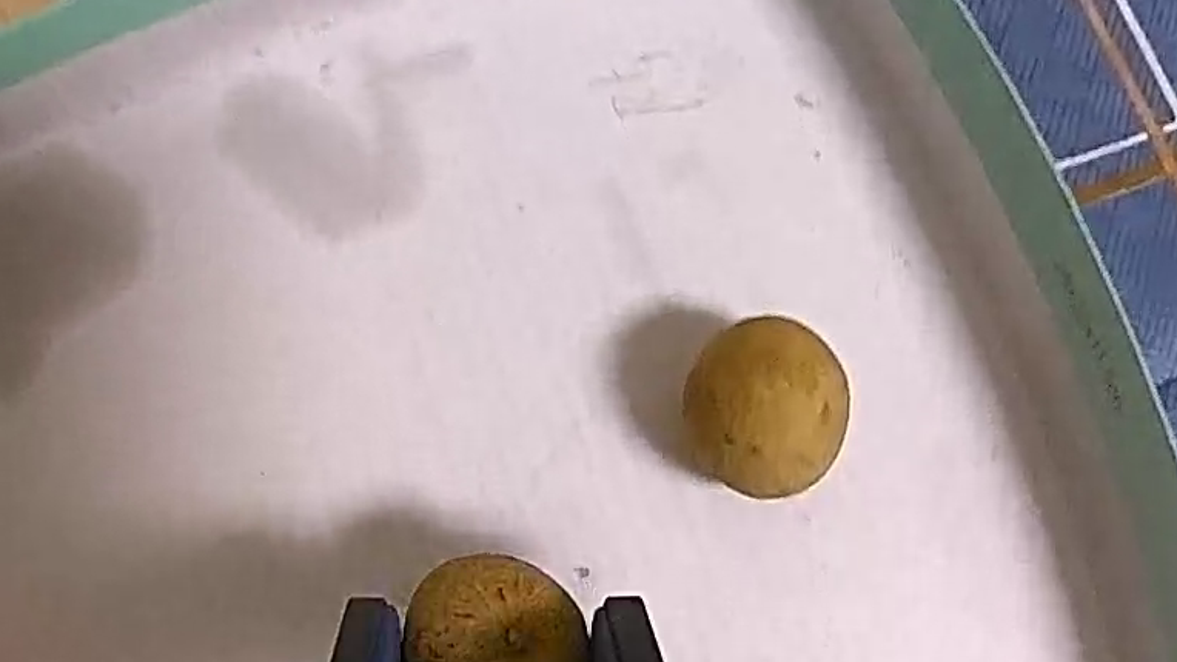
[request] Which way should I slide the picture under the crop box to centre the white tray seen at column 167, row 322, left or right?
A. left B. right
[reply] B.
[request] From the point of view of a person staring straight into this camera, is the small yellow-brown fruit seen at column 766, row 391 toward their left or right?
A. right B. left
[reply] B.
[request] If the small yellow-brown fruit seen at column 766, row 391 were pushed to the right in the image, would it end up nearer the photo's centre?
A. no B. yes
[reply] A.
